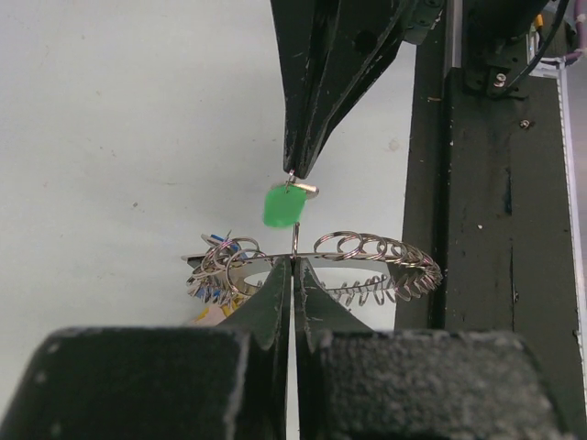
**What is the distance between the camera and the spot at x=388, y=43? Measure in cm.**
I'd estimate 13.7 cm.

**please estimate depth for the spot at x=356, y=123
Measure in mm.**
It's about 374 mm away.

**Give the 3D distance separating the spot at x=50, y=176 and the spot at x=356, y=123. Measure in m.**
Looks like 0.305 m.

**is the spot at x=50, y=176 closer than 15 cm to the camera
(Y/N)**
N

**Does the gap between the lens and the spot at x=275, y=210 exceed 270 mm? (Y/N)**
N

